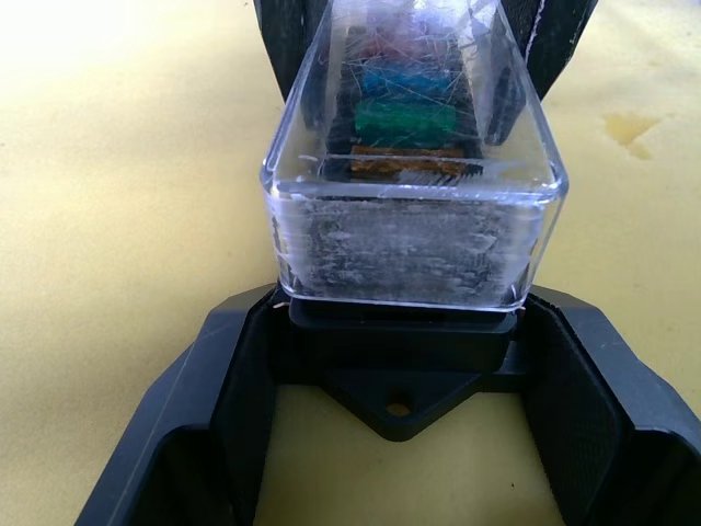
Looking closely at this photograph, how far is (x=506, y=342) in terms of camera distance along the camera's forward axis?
7.4 cm

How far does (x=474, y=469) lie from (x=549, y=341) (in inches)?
1.19

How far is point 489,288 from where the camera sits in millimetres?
67

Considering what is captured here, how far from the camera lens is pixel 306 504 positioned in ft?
0.27

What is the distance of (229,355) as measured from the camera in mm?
67

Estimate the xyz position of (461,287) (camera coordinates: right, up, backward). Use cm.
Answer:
(1.8, -0.4, -6.7)

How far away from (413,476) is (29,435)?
0.08m

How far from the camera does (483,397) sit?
85mm

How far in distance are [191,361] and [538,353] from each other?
0.06 meters

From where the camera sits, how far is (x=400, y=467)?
85 millimetres

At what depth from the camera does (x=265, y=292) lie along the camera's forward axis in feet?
0.28

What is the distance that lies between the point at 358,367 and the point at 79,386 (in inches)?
2.41

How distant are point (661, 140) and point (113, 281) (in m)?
0.19

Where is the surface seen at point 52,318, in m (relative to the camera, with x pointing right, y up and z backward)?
(-0.071, -0.014, -0.103)

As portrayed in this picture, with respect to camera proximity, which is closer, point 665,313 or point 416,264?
point 416,264

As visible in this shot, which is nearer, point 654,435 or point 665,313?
point 654,435

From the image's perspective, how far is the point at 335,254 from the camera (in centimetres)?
7.2

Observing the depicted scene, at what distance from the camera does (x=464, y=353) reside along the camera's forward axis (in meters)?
0.08

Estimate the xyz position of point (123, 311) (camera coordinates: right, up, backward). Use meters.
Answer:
(-0.054, -0.012, -0.104)

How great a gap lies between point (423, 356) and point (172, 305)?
0.06 metres

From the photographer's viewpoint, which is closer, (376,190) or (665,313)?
(376,190)
